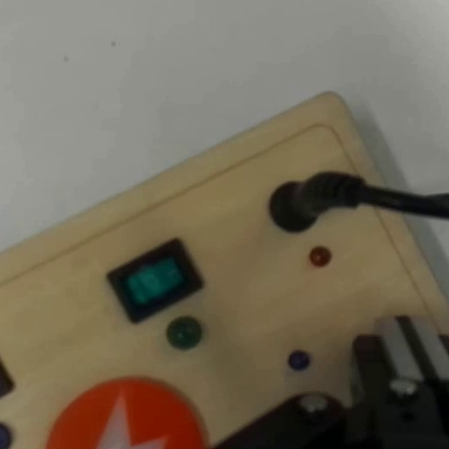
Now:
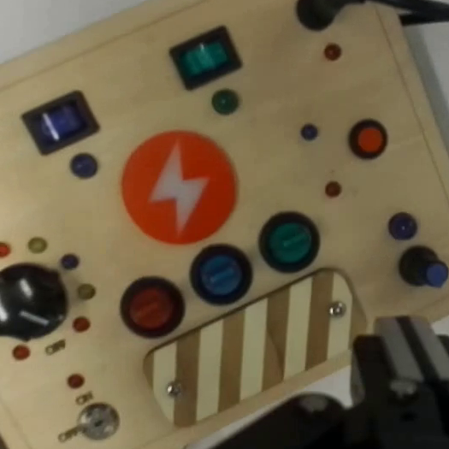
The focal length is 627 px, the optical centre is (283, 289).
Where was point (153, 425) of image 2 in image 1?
out of view
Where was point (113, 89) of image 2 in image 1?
[31, 332]
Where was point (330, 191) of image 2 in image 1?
hidden
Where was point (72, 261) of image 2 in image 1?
out of view
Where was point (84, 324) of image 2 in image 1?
out of view
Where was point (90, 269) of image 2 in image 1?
out of view
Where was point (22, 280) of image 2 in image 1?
out of view
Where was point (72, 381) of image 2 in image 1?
out of view
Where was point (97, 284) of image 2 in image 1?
out of view
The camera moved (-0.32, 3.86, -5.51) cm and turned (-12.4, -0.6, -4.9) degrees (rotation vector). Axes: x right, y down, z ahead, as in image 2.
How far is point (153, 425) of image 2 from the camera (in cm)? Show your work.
Same point in image 1: out of view, so can't triangulate
Depth by eye ≈ 23.1 cm
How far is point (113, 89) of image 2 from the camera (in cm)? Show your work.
Same point in image 1: (31, 332)
Lens distortion: small
Corrected for the turn = (31, 332) rotated by (12.4, 0.6, 4.9) degrees = (39, 174)
Shift in y = 174 − 89 = 85 px
Pixels from centre = 174 − 289 = -115 px
Depth = (focal length × move down − pixels from centre × move ahead) ÷ shift = (627 × 3.86 − (-115) × (-5.51)) ÷ 85 = (2420.22 − 633.65) ÷ 85 = 1786.57 ÷ 85 = 21.0 cm
